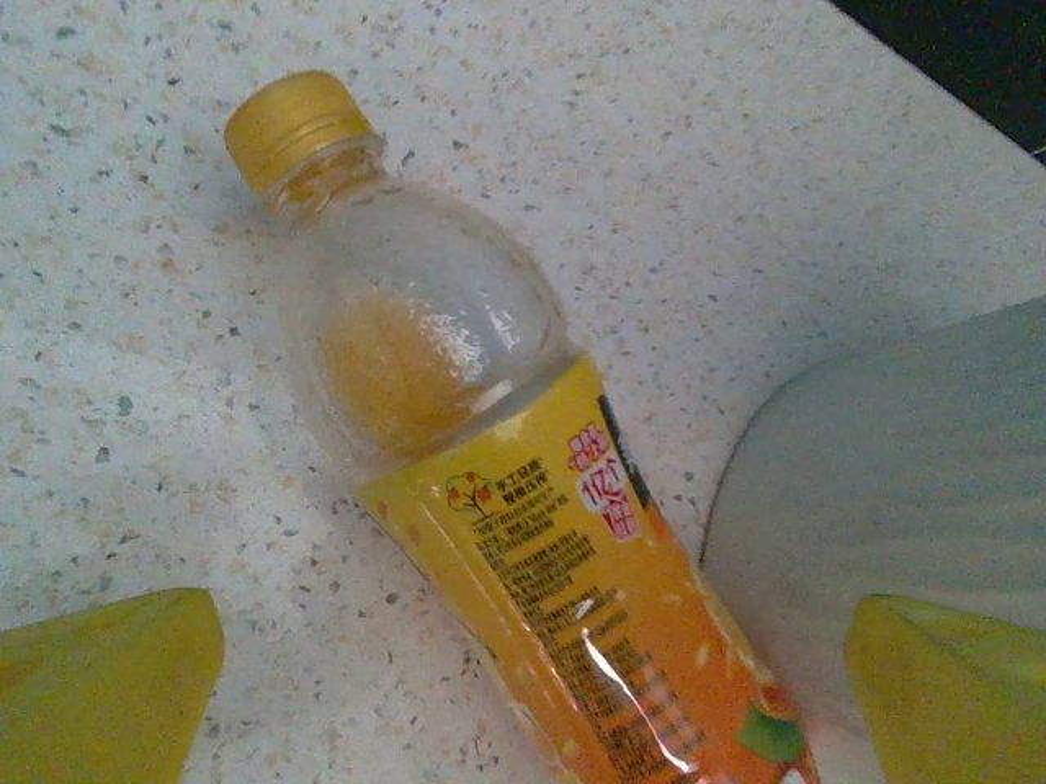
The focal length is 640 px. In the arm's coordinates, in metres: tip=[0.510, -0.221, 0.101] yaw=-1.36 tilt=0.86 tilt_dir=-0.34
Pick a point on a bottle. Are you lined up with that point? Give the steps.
Bottle: pixel (442, 376)
Spot straight below the gripper: (365, 586)
Error right in the picture ≈ -0.004 m
Error up in the picture ≈ 0.043 m
Picture right, in the arm's axes = (cos(yaw), sin(yaw)) = (cos(-1.36), sin(-1.36)) = (0.209, -0.978)
Picture up, in the arm's axes = (-sin(yaw), cos(yaw)) = (0.978, 0.209)
Move = error right * picture right + error up * picture up = -0.004 * (0.209, -0.978) + 0.043 * (0.978, 0.209) = (0.041, 0.013) m
New position = tip + move = (0.510, -0.221) + (0.041, 0.013) = (0.551, -0.208) m
Length of the move = sqrt(0.041^2 + 0.013^2) = 0.043 m
Lined up (within 0.02 m)? 0.043 >= 0.02, so no
